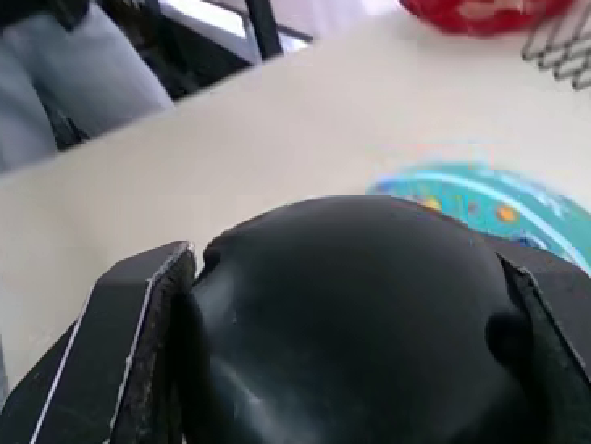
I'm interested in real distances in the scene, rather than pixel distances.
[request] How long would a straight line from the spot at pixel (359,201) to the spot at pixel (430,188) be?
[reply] 21.0 centimeters
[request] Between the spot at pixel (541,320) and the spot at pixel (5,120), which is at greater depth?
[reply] the spot at pixel (5,120)
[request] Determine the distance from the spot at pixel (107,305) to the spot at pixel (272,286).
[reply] 1.9 centimeters
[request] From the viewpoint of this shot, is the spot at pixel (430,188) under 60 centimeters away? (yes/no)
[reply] yes
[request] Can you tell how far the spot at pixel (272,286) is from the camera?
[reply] 7.3 centimeters
